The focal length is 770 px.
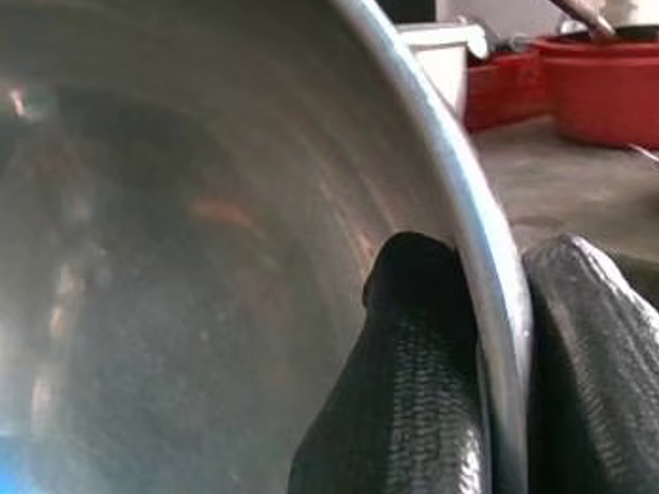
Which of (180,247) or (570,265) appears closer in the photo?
(570,265)

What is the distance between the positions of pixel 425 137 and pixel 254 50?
4.8 cm

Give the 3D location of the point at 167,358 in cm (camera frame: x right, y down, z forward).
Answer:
(-2.6, 1.8, 13.1)

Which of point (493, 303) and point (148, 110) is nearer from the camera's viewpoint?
point (493, 303)

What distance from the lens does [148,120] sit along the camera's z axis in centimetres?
12.8

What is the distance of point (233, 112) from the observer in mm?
120

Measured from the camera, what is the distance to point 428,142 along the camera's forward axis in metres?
0.071

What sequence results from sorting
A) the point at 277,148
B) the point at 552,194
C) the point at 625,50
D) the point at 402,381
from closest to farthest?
1. the point at 402,381
2. the point at 277,148
3. the point at 552,194
4. the point at 625,50

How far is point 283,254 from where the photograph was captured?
122 millimetres

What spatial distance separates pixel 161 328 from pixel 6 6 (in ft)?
0.183

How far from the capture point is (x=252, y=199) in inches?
4.88

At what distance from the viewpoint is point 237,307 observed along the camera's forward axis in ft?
0.413

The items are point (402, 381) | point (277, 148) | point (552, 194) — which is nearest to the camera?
point (402, 381)

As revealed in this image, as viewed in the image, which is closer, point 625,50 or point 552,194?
point 552,194

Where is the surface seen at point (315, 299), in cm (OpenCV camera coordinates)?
(-0.2, 0.8, 11.9)

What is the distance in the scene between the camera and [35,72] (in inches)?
5.14

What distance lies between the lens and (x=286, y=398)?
0.395 ft

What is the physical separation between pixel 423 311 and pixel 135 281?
72 mm

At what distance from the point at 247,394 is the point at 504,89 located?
0.792 m

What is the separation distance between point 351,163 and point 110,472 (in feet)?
0.217

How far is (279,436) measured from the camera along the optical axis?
4.75 inches

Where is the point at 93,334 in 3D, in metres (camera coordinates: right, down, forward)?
(-0.039, 0.014, 0.136)

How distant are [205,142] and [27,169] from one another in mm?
33
